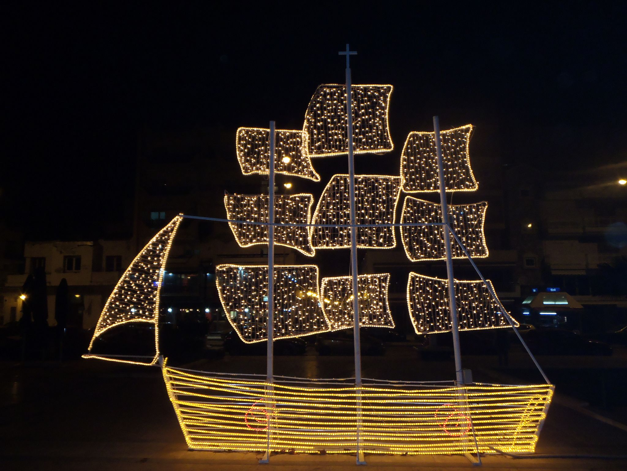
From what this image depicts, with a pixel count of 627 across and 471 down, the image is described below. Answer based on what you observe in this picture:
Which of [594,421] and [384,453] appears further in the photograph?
[594,421]

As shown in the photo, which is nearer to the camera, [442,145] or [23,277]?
[442,145]

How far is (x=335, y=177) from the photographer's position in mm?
6336

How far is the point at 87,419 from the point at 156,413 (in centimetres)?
106

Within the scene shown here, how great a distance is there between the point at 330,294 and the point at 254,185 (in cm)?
2173

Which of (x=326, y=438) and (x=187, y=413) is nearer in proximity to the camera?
(x=326, y=438)

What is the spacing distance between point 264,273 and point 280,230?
0.60 m

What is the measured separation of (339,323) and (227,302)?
1.43m

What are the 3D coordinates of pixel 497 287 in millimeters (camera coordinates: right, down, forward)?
(10454, 2941, 26969)

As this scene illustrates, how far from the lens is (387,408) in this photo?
5352 mm

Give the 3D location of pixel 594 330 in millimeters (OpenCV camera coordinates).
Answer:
(16491, 5581, 27938)

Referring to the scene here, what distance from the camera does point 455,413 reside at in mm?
5254

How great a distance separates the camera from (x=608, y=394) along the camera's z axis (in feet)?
28.7

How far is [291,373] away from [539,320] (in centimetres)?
1972

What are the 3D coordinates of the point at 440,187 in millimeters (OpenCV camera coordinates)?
(1580, -600, 5926)

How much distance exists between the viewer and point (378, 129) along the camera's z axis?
6285mm

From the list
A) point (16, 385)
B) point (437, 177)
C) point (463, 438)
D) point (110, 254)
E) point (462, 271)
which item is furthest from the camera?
point (110, 254)

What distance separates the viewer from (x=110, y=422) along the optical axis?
7.32 m

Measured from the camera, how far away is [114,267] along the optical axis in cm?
2922

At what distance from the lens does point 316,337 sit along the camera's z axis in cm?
2045

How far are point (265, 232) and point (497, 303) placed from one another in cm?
304

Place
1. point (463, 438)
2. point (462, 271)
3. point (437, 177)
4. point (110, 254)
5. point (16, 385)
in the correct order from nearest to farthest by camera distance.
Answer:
1. point (463, 438)
2. point (437, 177)
3. point (16, 385)
4. point (462, 271)
5. point (110, 254)

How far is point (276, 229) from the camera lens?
20.3ft
